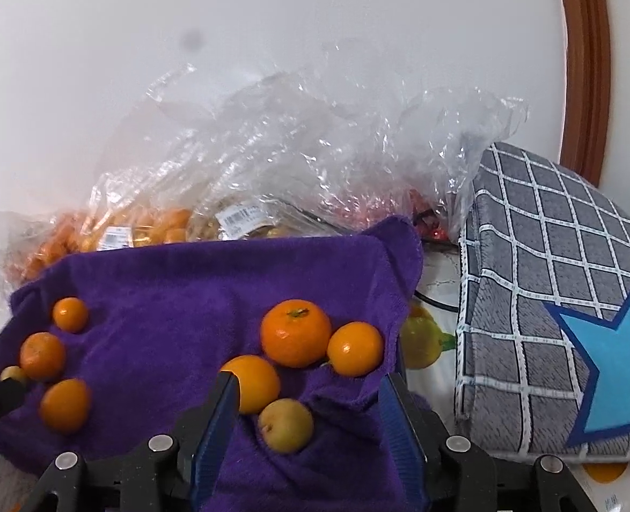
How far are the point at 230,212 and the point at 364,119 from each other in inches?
6.07

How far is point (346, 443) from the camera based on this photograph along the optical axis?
14.6 cm

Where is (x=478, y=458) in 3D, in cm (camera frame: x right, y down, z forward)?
(4.1, 4.8, 6.2)

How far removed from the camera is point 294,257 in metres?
0.267

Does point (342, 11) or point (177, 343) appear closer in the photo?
point (177, 343)

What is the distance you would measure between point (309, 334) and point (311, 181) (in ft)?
0.589

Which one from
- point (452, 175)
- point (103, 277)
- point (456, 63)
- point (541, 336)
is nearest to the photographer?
point (541, 336)

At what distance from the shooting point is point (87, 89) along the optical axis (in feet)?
1.121

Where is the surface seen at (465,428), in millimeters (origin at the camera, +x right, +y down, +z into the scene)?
(77, 85, 138)

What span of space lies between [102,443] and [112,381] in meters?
0.051

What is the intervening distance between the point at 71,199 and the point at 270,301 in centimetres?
40.8

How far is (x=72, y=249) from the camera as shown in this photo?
362 millimetres

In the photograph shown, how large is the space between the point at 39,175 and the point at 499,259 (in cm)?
62.0

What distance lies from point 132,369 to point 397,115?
28.1 cm

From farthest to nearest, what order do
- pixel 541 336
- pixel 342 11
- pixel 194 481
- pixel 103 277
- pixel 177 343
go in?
pixel 342 11, pixel 103 277, pixel 177 343, pixel 541 336, pixel 194 481

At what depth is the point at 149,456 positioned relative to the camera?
0.061 meters

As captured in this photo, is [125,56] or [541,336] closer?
[541,336]

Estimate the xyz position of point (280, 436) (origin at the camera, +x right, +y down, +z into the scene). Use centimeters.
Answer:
(-1.6, 8.5, 13.9)

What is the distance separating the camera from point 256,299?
254 millimetres

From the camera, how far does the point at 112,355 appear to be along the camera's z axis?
21.1 cm

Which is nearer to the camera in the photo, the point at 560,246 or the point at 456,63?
the point at 560,246

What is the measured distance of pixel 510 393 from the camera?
0.145 meters

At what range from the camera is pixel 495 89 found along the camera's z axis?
375 mm
